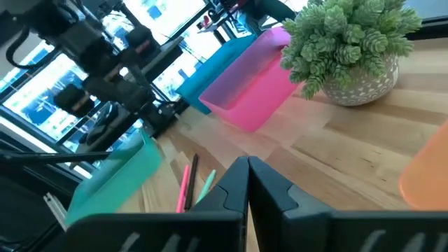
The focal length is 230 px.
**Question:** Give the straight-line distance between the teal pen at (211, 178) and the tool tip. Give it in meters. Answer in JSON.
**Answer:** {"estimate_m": 0.295}

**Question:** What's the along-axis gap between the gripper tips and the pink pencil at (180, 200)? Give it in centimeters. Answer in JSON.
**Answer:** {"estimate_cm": 23.6}

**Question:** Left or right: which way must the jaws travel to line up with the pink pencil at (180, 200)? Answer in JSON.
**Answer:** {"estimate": "left"}

